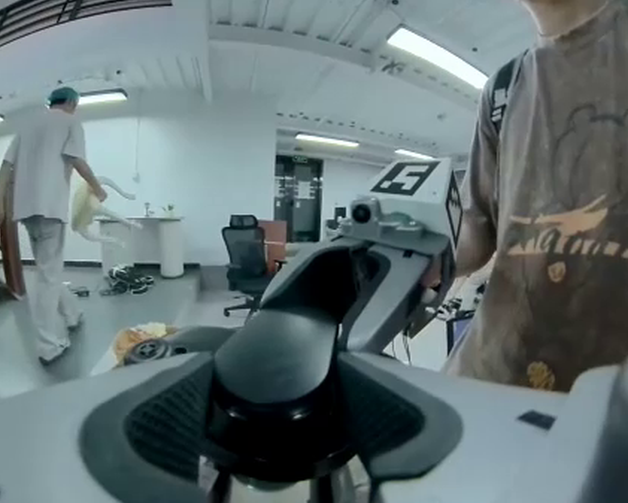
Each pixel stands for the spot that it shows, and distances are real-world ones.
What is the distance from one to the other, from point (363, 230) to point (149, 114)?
141.22 inches

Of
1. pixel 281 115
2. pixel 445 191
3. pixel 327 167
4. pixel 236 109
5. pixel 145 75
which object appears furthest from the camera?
pixel 327 167

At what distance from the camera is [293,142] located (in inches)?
177.46

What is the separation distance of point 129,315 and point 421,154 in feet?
18.69

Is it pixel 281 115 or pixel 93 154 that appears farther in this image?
pixel 281 115

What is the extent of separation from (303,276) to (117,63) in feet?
10.83

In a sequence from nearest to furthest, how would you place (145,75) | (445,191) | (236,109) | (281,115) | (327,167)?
(445,191), (145,75), (236,109), (281,115), (327,167)

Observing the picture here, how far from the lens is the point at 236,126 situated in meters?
2.77

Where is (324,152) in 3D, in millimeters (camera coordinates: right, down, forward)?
(304, -2399, 5246)

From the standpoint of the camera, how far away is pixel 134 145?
89.43 inches

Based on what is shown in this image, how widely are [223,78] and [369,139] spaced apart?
120.98 inches

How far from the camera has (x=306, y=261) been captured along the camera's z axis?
0.18m

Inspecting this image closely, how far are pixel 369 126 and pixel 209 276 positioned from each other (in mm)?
3992

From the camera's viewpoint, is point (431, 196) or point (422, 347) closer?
point (431, 196)

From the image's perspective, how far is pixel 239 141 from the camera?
111.66 inches

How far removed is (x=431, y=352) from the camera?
1887 millimetres

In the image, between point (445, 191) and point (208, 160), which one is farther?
point (208, 160)

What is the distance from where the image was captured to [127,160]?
7.446ft

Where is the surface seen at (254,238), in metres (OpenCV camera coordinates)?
(-0.683, -0.155, 2.506)

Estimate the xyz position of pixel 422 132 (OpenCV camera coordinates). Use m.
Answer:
(2.244, -2.340, 4.075)

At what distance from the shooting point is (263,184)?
3.10 meters

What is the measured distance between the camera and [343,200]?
6.23m

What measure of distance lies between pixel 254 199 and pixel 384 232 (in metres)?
3.13
